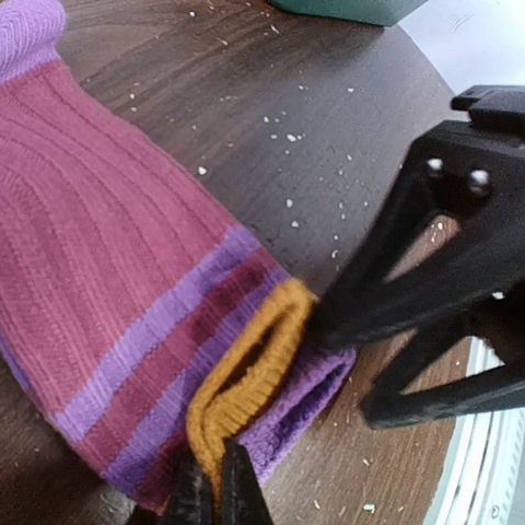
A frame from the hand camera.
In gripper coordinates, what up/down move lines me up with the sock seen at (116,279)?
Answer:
1.8 inches up
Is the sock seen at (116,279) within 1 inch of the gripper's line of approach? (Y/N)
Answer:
N
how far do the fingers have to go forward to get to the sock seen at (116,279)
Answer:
0.8 inches
